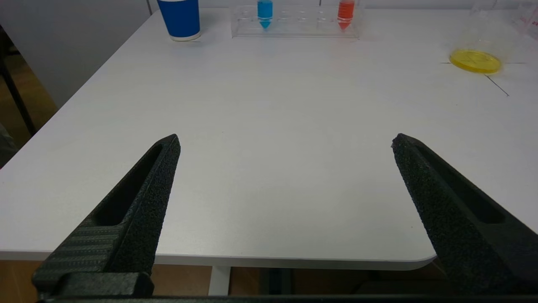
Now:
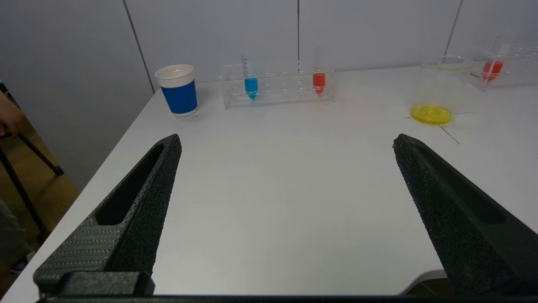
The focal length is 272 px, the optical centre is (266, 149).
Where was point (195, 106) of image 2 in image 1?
[197, 30]
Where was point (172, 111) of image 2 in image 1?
[170, 33]
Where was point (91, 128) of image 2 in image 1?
[82, 53]
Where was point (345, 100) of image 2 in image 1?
[373, 38]
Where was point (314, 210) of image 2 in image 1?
[331, 154]
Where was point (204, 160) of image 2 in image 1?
[204, 89]
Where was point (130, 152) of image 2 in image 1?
[118, 74]
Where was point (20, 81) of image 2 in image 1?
out of view
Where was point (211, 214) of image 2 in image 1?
[208, 149]
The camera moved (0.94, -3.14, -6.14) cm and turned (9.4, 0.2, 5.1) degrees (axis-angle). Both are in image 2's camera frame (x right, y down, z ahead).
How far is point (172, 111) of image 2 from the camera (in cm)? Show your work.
In image 1: (170, 33)
Lens distortion: small
With the camera's turn undone = (170, 33) rotated by (-9.4, -0.2, -5.1) degrees = (166, 91)
Parallax in y = 91 - 111 = -20 px
Pixels from centre = 91 - 149 = -58 px
Depth = (focal length × move down - pixels from centre × move ahead) / parallax = (272 × (-3.14) - (-58) × (-6.14)) / (-20) = (-854.08 - 356.12) / (-20) = -1210.2 / (-20) = 60.5 cm
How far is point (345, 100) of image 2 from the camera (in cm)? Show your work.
In image 1: (373, 38)
Lens distortion: small
With the camera's turn undone = (373, 38) rotated by (-9.4, -0.2, -5.1) degrees = (358, 79)
Parallax in y = 79 - 100 = -21 px
Pixels from centre = 79 - 149 = -70 px
Depth = (focal length × move down - pixels from centre × move ahead) / parallax = (272 × (-3.14) - (-70) × (-6.14)) / (-21) = (-854.08 - 429.8) / (-21) = -1283.88 / (-21) = 61.1 cm
